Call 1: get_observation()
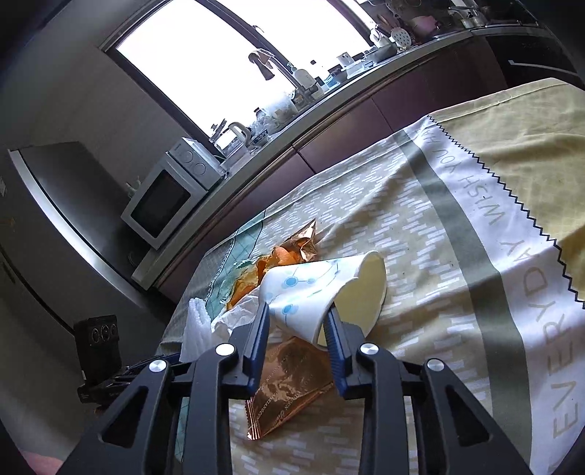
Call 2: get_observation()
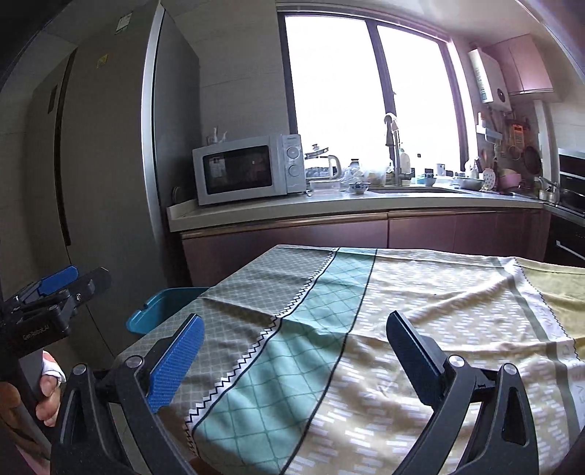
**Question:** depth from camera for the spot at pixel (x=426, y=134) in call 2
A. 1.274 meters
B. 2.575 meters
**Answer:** A. 1.274 meters

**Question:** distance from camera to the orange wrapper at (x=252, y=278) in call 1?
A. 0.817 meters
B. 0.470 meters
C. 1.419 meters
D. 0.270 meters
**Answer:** D. 0.270 meters

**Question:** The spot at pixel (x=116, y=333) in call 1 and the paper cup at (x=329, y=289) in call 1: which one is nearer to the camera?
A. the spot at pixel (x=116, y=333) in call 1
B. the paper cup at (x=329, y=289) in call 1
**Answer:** B. the paper cup at (x=329, y=289) in call 1

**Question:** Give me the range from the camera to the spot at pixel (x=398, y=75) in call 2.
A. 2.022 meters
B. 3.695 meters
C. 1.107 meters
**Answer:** C. 1.107 meters

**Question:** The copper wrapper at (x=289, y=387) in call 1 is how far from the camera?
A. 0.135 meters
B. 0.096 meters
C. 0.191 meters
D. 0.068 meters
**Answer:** A. 0.135 meters

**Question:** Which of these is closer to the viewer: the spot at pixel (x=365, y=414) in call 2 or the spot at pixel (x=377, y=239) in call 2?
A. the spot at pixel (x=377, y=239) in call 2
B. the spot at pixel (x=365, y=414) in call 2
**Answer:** B. the spot at pixel (x=365, y=414) in call 2

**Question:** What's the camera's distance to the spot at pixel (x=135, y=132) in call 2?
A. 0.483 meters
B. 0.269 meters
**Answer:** A. 0.483 meters

